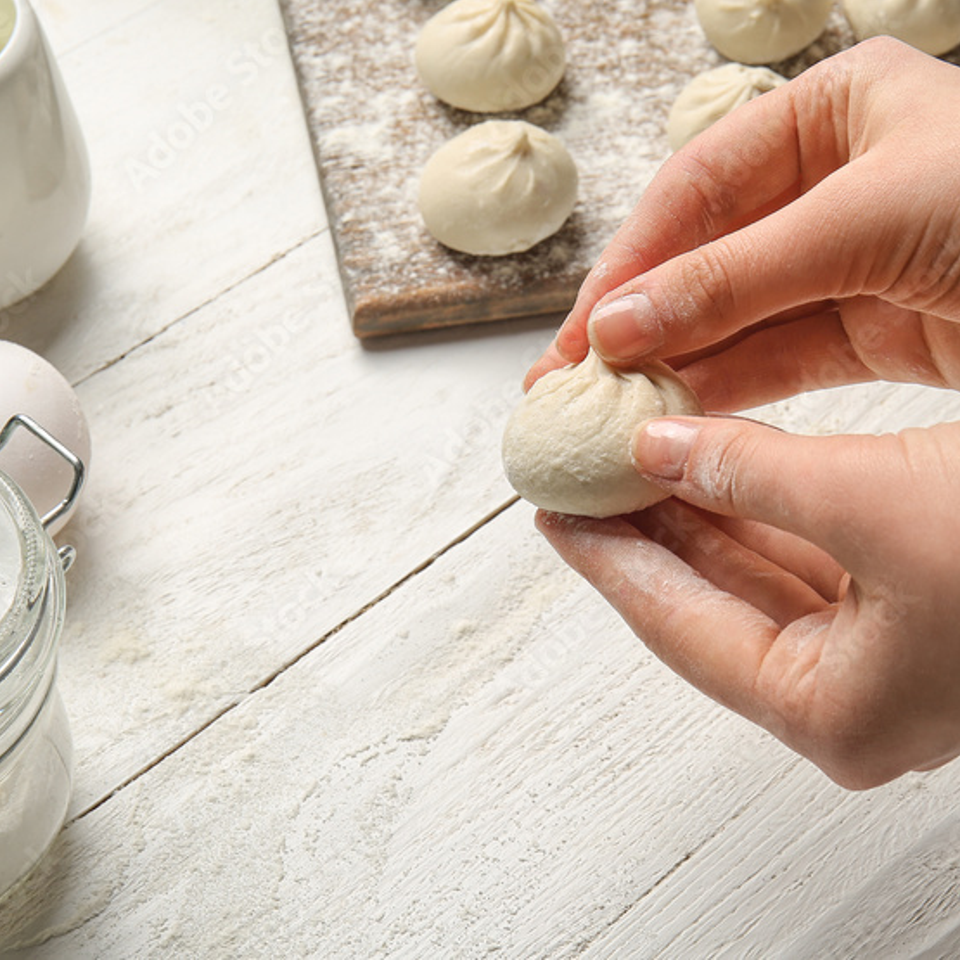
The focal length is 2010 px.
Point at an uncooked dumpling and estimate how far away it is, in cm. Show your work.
Location: (590, 436)
Edges: (516, 490), (677, 376)
Size in the image = √((677 − 516)² + (490 − 376)²) = 197 px
Real size ≈ 4.8 cm
Depth = focal length × real size ÷ size in the image = 2010 × 4.8 ÷ 197 = 49.0 cm
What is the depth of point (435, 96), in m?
0.65
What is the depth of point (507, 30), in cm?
62.1
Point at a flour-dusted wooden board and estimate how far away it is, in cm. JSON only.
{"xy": [659, 44], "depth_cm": 66.3}
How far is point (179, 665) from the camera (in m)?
0.53
